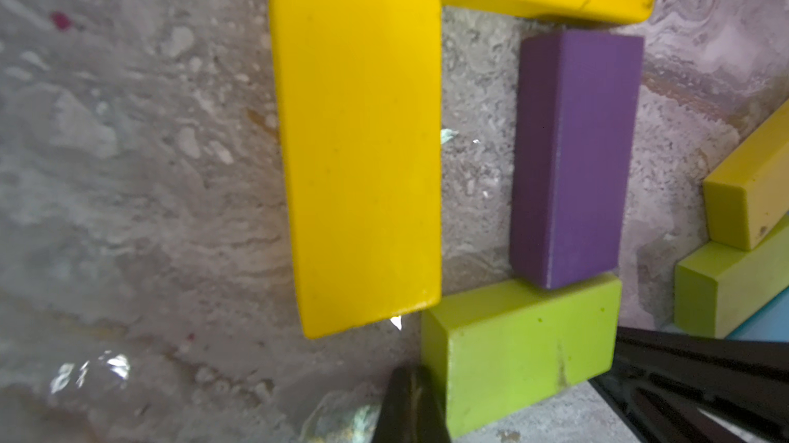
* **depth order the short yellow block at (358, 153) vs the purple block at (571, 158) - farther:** The purple block.
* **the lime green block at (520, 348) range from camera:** 9.2 cm.
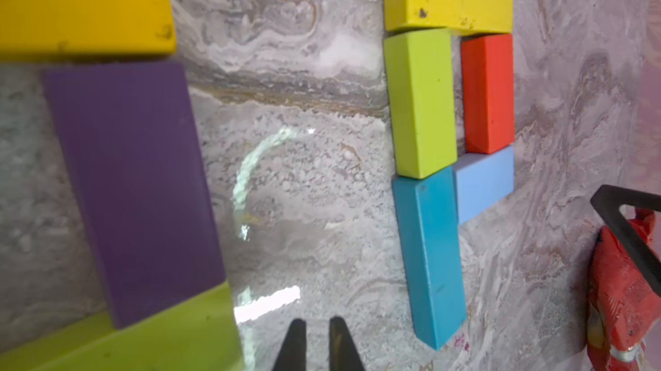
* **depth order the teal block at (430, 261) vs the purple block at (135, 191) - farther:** The teal block.
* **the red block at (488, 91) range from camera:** 16.2 cm.
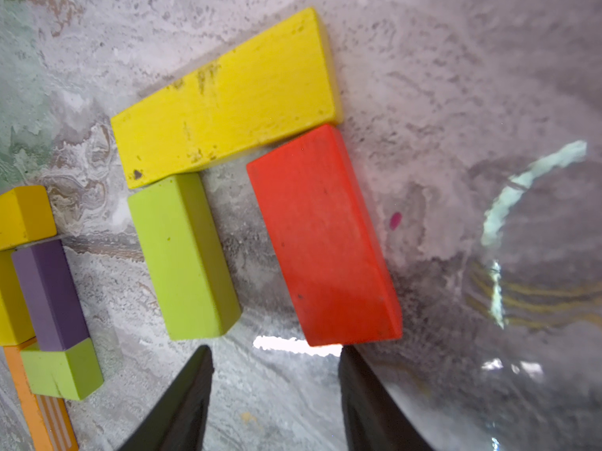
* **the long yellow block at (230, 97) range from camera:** 8.4 cm.
